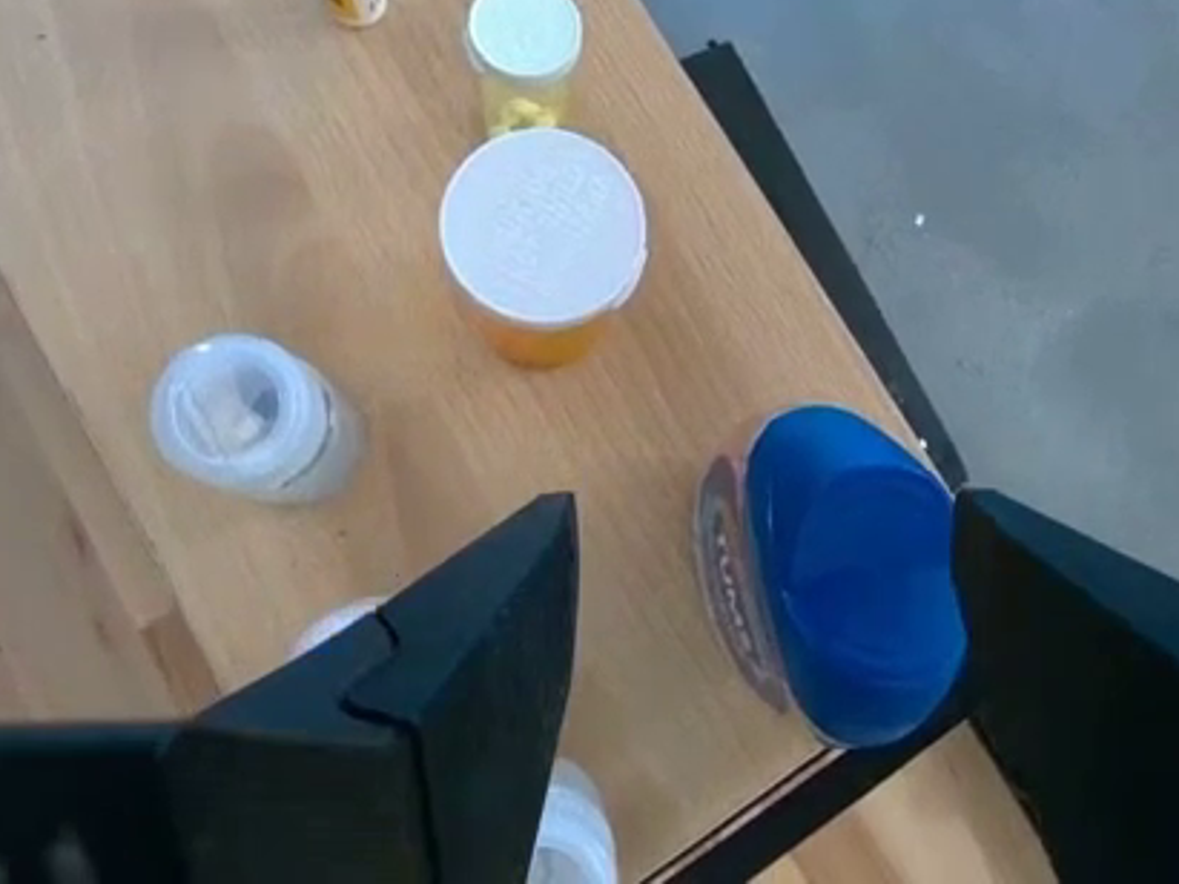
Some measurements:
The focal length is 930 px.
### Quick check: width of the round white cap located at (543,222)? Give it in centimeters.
4.4

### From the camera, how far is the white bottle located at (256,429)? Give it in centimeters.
19.3

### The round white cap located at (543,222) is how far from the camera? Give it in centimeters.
20.5

